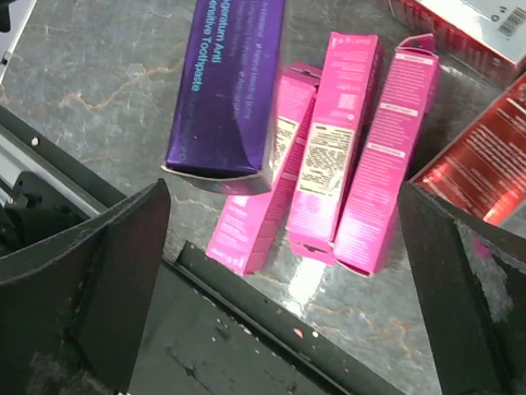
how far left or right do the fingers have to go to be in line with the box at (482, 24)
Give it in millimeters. right 125 millimeters
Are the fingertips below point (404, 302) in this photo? no
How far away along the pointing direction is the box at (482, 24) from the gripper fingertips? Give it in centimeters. roughly 14.4 centimeters
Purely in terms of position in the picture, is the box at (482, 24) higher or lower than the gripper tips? higher
